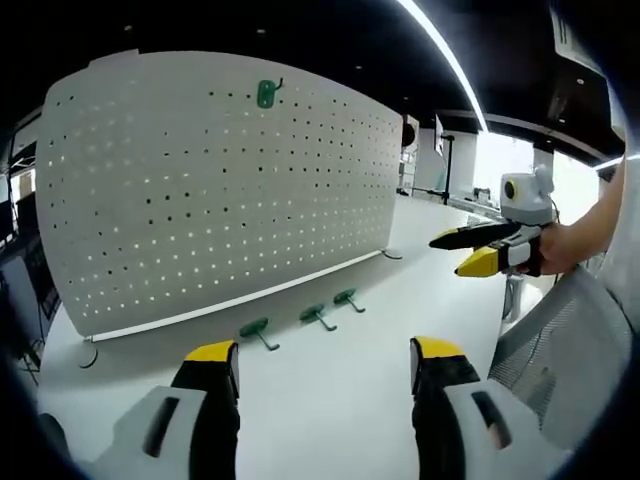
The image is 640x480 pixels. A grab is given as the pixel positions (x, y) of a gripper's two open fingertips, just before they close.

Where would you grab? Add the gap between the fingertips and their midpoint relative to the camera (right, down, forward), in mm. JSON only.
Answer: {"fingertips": [[344, 309], [346, 288]], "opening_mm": 63, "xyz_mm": [39, 91, 350]}

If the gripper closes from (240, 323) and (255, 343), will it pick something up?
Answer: Yes

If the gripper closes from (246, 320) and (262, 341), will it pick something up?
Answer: Yes

